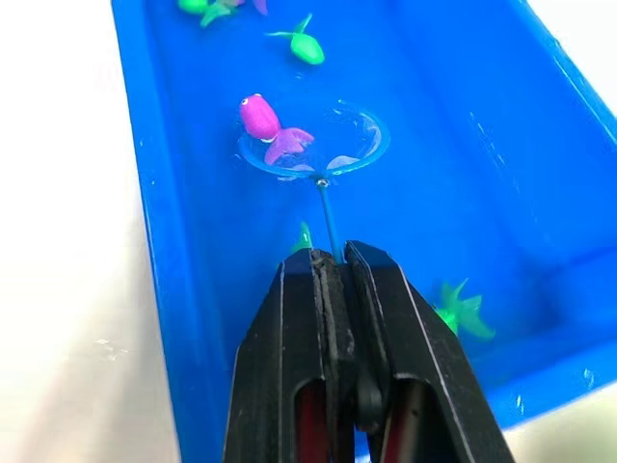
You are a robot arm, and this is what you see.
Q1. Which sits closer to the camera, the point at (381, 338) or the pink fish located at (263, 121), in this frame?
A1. the point at (381, 338)

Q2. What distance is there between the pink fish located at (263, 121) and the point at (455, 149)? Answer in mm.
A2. roughly 112 millimetres

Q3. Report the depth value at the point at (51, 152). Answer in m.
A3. roughly 0.20 metres

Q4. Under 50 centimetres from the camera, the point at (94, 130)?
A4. yep

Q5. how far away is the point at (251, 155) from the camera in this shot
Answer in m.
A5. roughly 0.18 metres

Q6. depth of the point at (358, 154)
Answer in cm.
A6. roughly 19 centimetres

